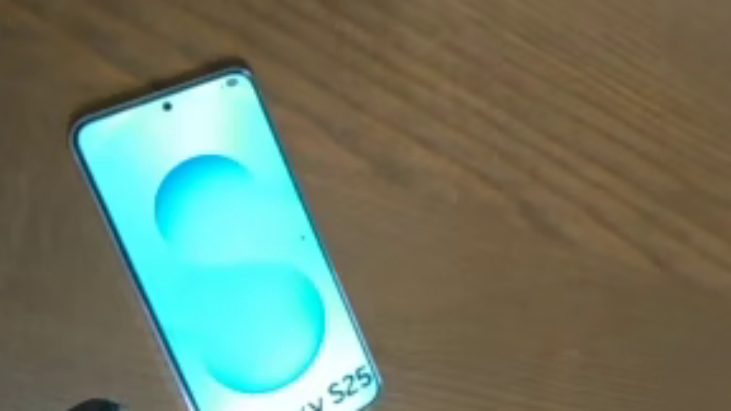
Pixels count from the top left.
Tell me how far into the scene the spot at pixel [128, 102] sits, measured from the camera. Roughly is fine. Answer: 32 cm
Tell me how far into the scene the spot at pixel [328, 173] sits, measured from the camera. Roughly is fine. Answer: 35 cm
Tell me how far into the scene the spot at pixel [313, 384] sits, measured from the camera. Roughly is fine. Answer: 33 cm
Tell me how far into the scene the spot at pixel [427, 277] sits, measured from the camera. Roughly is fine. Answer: 37 cm
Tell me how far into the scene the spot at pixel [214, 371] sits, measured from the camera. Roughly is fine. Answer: 32 cm
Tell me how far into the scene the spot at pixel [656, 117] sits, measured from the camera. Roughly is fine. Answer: 44 cm
